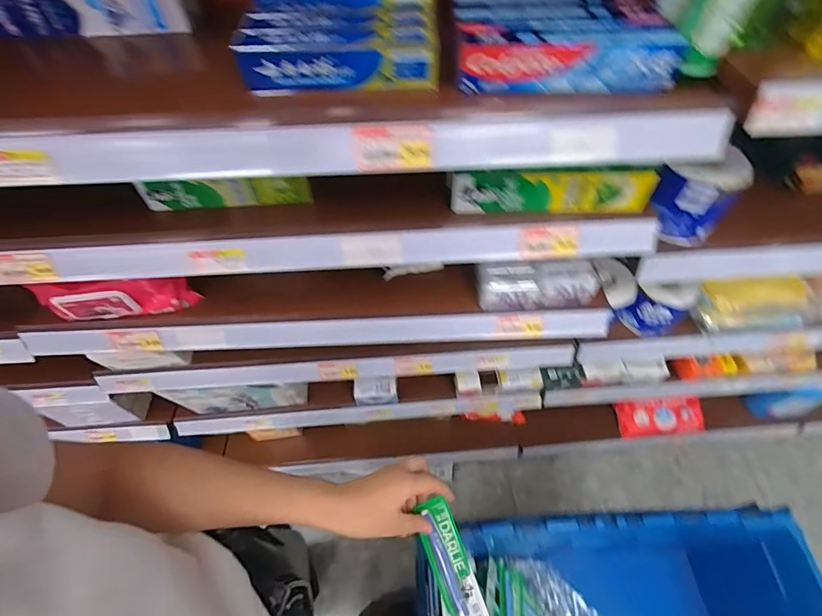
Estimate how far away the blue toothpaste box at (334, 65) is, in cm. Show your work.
Edge pixels: (237, 69), (439, 65)
True size ≈ 19.0 cm
Apparent size = sqrt((439 - 237)^2 + (69 - 65)^2) = 202 px
Focal length ≈ 410 px
Depth = focal length * true size / apparent size = 410 * 19.0 / 202 = 38.6 cm
